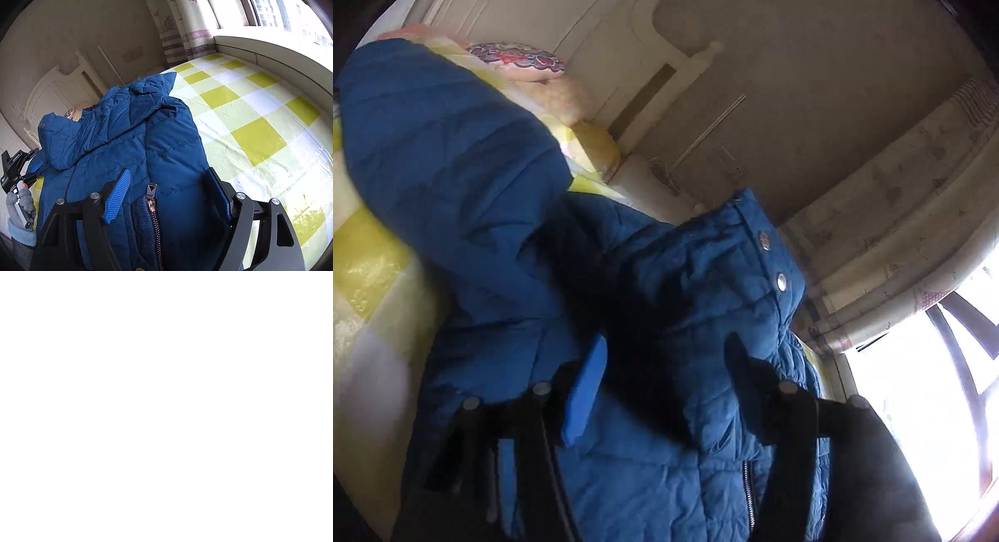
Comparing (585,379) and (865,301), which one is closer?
(585,379)

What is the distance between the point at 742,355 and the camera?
99mm

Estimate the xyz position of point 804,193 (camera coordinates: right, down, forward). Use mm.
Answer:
(630, -367, 1003)

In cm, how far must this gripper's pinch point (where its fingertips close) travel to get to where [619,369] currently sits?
6.0

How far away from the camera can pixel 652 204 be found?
2.477 feet

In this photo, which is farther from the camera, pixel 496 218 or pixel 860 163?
pixel 860 163

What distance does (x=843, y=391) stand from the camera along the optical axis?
0.51 m

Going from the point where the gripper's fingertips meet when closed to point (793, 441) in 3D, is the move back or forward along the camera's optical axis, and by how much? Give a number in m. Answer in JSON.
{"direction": "back", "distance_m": 0.079}

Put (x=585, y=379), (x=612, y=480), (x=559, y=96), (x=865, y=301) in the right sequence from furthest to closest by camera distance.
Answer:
(x=559, y=96)
(x=865, y=301)
(x=612, y=480)
(x=585, y=379)

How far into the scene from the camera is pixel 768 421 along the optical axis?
0.224 feet

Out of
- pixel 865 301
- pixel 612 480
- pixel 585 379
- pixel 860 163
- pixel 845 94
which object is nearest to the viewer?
pixel 585 379

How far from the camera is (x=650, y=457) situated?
0.457ft

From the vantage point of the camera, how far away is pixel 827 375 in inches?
22.58

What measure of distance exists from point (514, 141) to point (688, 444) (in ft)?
0.84

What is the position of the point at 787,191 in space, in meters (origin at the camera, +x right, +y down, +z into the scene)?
(0.538, -0.371, 1.006)

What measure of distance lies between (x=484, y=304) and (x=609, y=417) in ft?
0.33

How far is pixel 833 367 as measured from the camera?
57.7 centimetres

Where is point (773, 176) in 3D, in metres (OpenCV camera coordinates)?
(0.462, -0.420, 0.972)

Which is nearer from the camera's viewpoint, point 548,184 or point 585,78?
point 548,184

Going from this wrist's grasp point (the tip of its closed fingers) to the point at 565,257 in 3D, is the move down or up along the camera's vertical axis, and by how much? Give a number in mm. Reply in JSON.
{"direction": "up", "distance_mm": 48}

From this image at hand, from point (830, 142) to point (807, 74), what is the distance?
1.030 ft

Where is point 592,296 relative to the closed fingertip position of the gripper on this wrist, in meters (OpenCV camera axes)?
(-0.055, -0.018, 0.060)

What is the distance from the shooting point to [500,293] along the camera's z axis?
12.5 centimetres

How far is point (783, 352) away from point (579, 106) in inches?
35.44

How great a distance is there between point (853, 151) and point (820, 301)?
74.6 centimetres

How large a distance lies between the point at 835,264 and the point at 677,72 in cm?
86.4

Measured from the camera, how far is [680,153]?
0.94m
